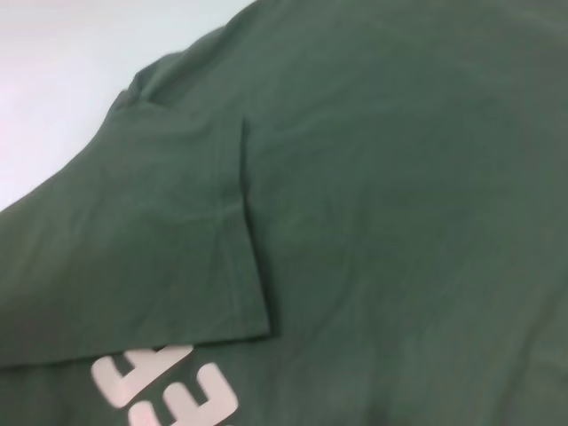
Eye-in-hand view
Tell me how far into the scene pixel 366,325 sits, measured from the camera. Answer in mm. ~308 mm
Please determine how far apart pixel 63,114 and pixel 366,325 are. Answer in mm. ~284 mm
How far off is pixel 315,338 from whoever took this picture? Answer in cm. ~30.7 cm
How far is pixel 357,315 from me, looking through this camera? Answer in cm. ~31.2 cm
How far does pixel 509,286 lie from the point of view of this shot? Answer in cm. ~31.3 cm
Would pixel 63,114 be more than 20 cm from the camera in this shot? yes
